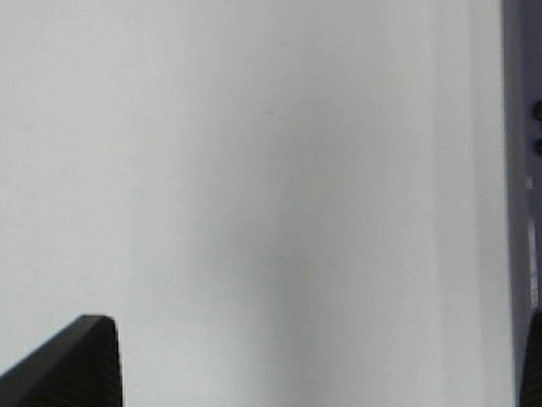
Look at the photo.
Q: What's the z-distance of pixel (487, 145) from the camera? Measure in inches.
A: 12.4in
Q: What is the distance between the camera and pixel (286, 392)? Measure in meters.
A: 0.321m
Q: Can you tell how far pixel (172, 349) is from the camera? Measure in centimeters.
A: 31.9cm
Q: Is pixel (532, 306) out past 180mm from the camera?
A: yes
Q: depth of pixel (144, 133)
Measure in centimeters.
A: 31.3cm
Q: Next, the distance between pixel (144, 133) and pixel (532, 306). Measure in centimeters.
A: 19.5cm
